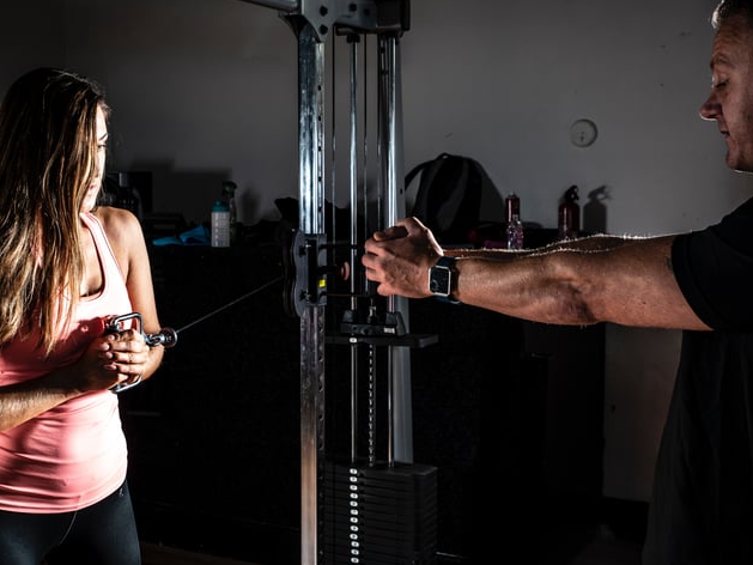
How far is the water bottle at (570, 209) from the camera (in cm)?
364.8
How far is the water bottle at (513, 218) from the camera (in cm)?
343.2
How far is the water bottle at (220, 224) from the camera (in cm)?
368.2
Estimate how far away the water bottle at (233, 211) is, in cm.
406.2
